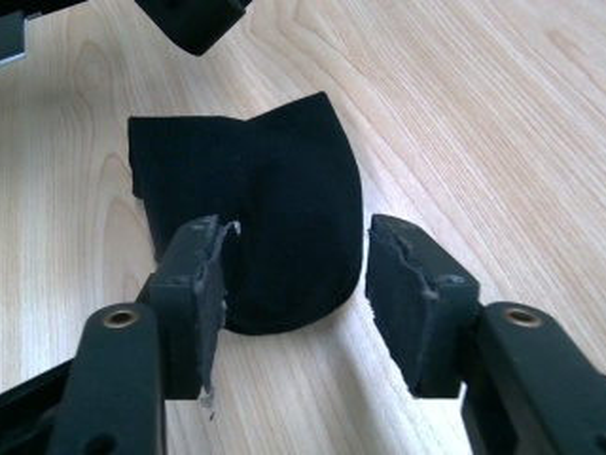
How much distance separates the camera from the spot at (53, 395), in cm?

6.1 cm

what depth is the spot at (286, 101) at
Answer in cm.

20.2 cm

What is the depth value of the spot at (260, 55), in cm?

22.0 cm

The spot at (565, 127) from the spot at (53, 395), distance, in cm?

20.4 cm

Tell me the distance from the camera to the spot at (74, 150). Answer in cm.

19.6 cm

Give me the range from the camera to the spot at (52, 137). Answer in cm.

20.1 cm

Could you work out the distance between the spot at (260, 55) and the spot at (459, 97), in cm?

10.2 cm

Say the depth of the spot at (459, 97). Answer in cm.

19.6 cm

